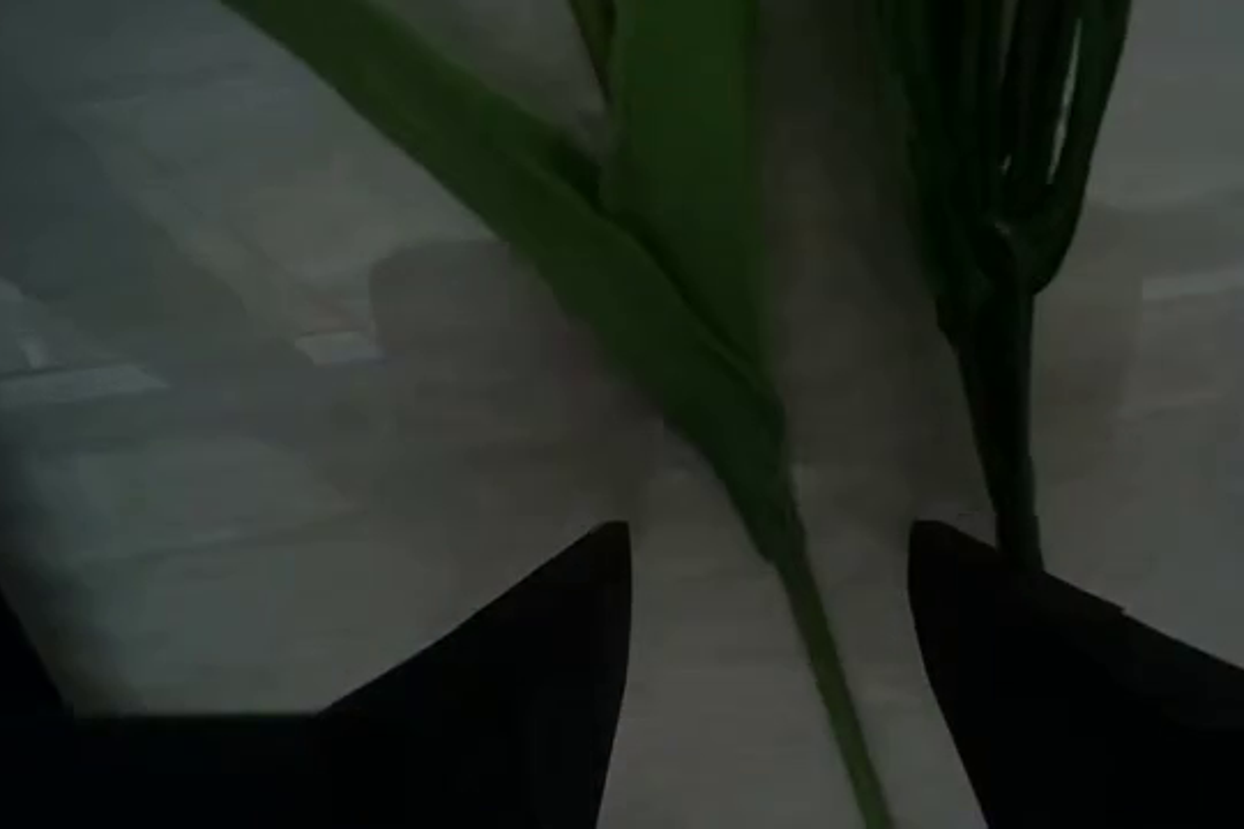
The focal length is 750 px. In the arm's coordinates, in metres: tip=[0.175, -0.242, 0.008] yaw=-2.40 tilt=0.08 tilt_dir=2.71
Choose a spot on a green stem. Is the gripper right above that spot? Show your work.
Green stem: pixel (747, 438)
Spot straight below the gripper: (771, 536)
Error right in the picture ≈ -0.004 m
Error up in the picture ≈ 0.017 m
Picture right, in the arm's axes = (cos(yaw), sin(yaw)) = (cos(-2.40), sin(-2.40)) = (-0.737, -0.675)
Picture up, in the arm's axes = (-sin(yaw), cos(yaw)) = (0.675, -0.737)
Move = error right × picture right + error up × picture up = -0.004 × (-0.737, -0.675) + 0.017 × (0.675, -0.737) = (0.014, -0.010) m
Goal = tip + move = (0.175, -0.242) + (0.014, -0.010) = (0.189, -0.252) m
Length of the move = √(0.014² + (-0.010)²) = 0.017 m
Lined up (within 0.02 m)? 0.017 < 0.02, so yes
